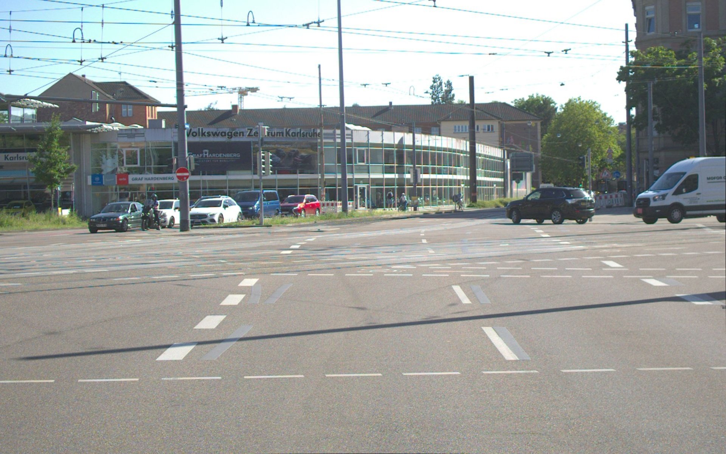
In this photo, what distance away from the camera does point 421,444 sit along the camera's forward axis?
816cm

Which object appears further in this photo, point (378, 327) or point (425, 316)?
point (425, 316)

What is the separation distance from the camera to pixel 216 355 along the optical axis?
1286 centimetres

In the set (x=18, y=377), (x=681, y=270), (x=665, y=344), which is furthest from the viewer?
(x=681, y=270)

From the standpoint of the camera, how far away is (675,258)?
27.6m

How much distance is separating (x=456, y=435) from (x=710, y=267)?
1789 cm

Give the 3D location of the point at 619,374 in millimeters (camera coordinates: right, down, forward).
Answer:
(2274, 1326, 11385)

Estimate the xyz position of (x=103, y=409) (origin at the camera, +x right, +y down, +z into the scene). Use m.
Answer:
(-1.88, 1.36, 9.48)

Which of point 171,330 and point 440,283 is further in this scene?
point 440,283

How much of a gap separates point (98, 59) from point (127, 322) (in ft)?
75.6

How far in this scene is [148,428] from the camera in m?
8.75

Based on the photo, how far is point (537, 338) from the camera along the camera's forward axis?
1448 centimetres

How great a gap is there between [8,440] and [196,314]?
29.0ft

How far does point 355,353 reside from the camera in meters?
12.9

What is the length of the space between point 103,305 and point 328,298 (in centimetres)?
328

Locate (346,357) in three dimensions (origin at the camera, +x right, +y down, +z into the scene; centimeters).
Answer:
(-13, 131, 1261)

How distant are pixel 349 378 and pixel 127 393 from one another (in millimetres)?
1953

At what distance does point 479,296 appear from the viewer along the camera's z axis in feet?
64.0

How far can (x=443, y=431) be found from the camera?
868cm

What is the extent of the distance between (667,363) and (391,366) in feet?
8.64

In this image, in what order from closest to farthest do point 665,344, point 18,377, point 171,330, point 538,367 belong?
1. point 18,377
2. point 538,367
3. point 665,344
4. point 171,330

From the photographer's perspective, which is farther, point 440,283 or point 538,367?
point 440,283

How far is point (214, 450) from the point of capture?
786cm
